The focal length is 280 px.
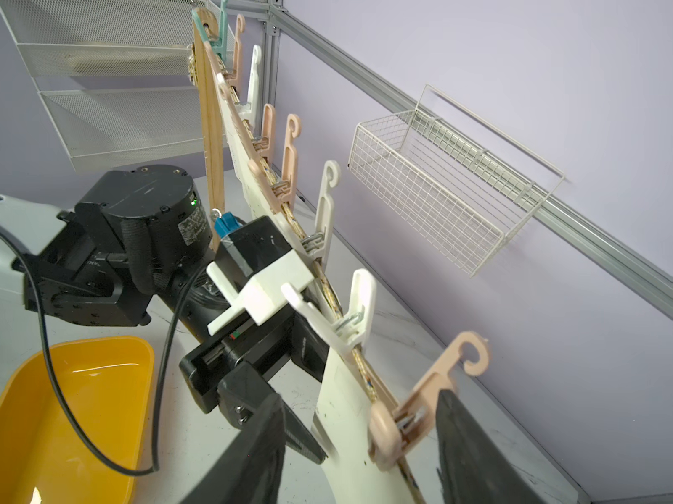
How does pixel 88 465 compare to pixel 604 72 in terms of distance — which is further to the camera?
pixel 88 465

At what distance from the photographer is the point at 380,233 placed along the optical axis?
2.380 ft

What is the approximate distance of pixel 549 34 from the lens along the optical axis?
0.347 metres

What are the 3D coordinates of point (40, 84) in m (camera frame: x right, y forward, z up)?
(-0.539, 0.556, 0.287)

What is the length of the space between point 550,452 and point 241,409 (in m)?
0.724

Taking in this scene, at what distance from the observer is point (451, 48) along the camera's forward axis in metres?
0.444

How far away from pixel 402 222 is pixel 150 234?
53.8 cm

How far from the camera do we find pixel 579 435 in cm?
51.4

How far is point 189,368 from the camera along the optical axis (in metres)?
0.188

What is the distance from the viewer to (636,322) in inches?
15.16

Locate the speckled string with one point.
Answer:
[362,370]

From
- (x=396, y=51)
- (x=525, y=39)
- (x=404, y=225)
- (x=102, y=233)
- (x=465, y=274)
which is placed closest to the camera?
(x=102, y=233)

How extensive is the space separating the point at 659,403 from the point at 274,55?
1.046 meters

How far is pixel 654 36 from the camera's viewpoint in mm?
283

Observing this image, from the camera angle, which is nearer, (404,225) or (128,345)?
(128,345)

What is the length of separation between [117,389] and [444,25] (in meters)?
0.761

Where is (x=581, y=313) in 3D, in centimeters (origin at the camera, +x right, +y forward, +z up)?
(40.3, 43.5, -9.5)

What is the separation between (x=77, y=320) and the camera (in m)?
0.258

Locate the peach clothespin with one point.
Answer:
[422,410]
